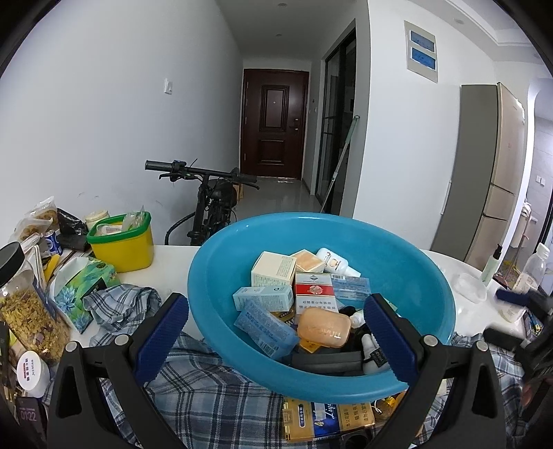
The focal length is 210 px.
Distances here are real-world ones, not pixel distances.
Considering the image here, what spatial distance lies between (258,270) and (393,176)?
4.886ft

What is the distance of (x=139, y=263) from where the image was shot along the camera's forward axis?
348 mm

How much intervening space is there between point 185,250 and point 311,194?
10.050ft

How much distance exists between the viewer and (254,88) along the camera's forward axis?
127.86 inches

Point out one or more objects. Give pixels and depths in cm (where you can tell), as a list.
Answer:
- plaid shirt (214, 401): 17.1 cm
- cereal jar (31, 311)
- red-and-white cigarette pack (315, 292): 28.1 cm
- orange soap bar (323, 326): 21.6 cm
- blue plastic basin (408, 263): 29.8 cm
- bicycle (211, 197)

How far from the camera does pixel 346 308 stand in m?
0.274

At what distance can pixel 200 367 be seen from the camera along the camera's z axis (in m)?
0.194

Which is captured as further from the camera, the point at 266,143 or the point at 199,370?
the point at 266,143

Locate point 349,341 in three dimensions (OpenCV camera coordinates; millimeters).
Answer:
(83, 123, 207)

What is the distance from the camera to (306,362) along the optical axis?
15.9cm

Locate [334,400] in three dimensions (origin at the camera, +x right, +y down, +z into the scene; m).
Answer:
(0.040, 0.115, 0.107)

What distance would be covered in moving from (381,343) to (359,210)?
156.4 centimetres

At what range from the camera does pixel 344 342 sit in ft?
0.682

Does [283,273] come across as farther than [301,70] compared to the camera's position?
No

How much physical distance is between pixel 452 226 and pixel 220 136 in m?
2.634

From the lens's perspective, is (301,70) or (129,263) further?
(301,70)

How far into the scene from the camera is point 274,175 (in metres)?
4.031

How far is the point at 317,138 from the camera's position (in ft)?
9.556
